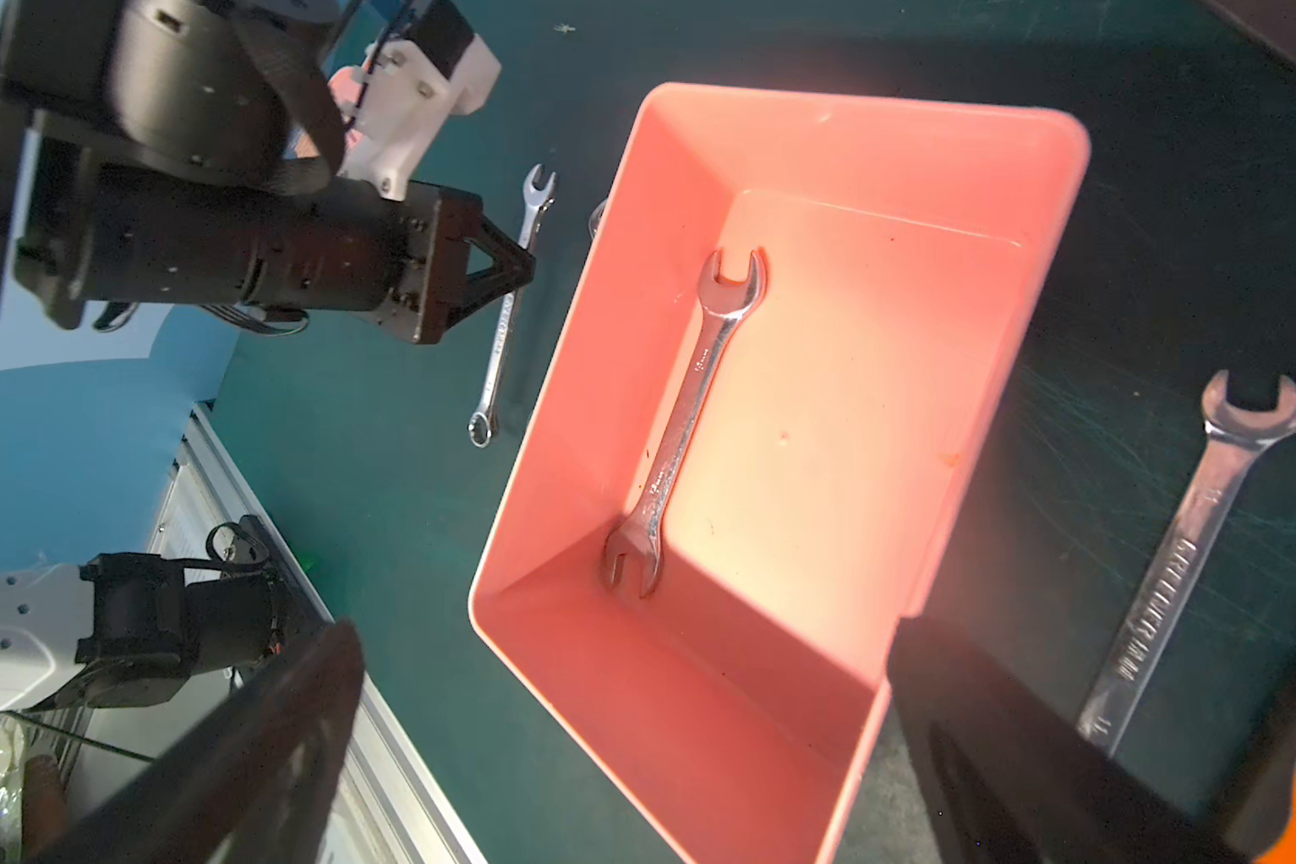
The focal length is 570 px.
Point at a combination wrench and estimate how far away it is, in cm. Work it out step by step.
Location: (1182, 560)
Edge pixels: (1081, 709), (1251, 410)
Apparent size = √((1251 − 1081)² + (709 − 410)²) = 344 px
Real size ≈ 10.6 cm
Distance from the camera = focal length × real size / apparent size = 570 × 10.6 / 344 = 17.6 cm
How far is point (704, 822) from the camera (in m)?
0.190
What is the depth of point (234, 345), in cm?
65.6
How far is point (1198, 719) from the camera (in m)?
0.177
